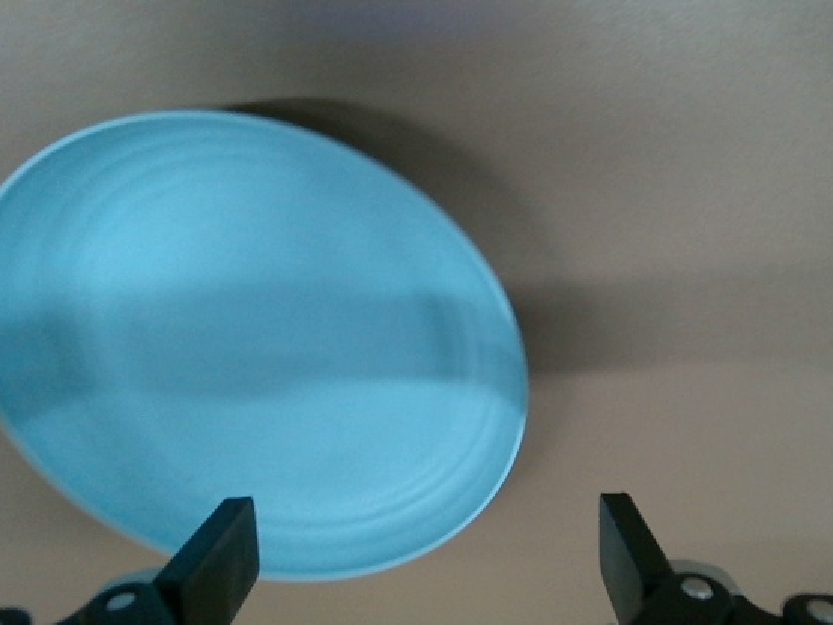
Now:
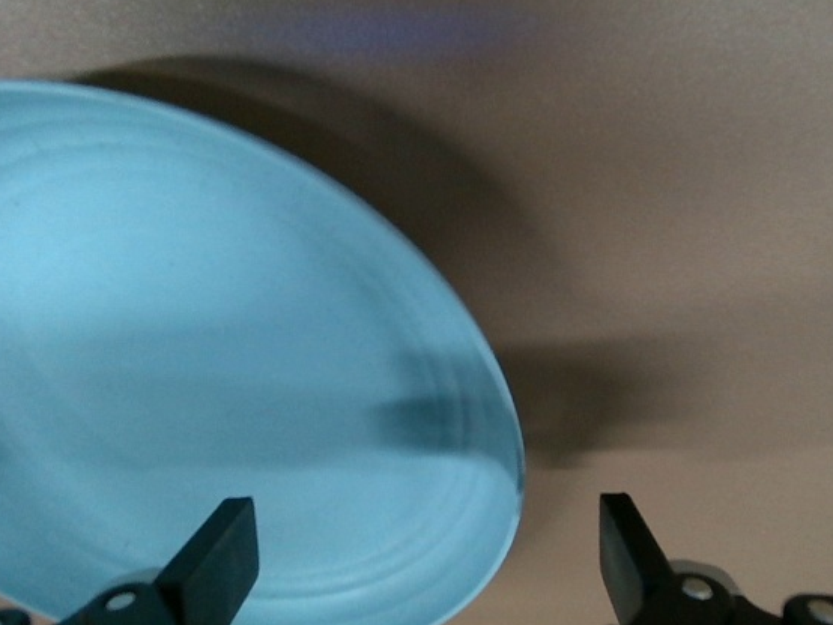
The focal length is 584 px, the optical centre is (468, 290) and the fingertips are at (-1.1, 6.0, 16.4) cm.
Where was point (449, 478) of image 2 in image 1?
[463, 418]
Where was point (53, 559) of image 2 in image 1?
[129, 489]
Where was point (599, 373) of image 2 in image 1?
[586, 319]
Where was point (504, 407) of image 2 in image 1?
[516, 345]
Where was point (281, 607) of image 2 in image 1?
[315, 535]
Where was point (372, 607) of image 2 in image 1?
[392, 531]
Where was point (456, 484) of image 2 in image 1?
[468, 424]
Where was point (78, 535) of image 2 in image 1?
[151, 469]
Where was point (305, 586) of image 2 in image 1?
[337, 516]
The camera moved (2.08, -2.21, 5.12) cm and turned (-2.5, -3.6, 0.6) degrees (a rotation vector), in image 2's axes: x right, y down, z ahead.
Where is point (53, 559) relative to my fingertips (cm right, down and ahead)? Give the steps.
In image 1: (129, 489)
Lens distortion: small
Corrected for the turn = (129, 489) rotated by (2.5, 3.6, -0.6) degrees = (182, 458)
Shift in x = 182 - 53 = 129 px
Pixels from centre = 182 - 468 = -286 px
Depth = (focal length * move right - pixels from centre * move ahead) / shift = (584 * 2.08 - (-286) * 5.12) / 129 = (1214.72 - (-1464.32)) / 129 = 2679.04 / 129 = 20.8 cm
Right of the camera: about -15.0 cm
Down from the camera: about 9.7 cm
From the fingertips = (right, down, depth) - fingertips = (-15.0, 9.7, 20.8) - (-1.1, 6.0, 16.4) = (-13.9, 3.7, 4.4) cm
If I closed now, would that point be between the fingertips? no
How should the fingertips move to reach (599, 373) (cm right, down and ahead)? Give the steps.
In image 1: (586, 319)
Lens distortion: small
Corrected for the turn = (586, 319) rotated by (2.5, 3.6, -0.6) degrees = (625, 292)
Shift in y = 292 - 373 = -81 px
Pixels from centre = 292 - 290 = 2 px
Depth = (focal length * move down - pixels from centre * move ahead) / shift = (584 * (-2.21) - 2 * 5.12) / (-81) = (-1290.64 - 10.24) / (-81) = -1300.88 / (-81) = 16.1 cm
Right of the camera = (x - centre x) * depth / focal length = (599 - 468) * 16.1 / 584 = 3.6 cm
Down from the camera = (y - centre y) * depth / focal length = (373 - 290) * 16.1 / 584 = 2.3 cm
From the fingertips = (right, down, depth) - fingertips = (3.6, 2.3, 16.1) - (-1.1, 6.0, 16.4) = (4.7, -3.7, -0.3) cm
If I closed now, would that point be between the fingertips? no
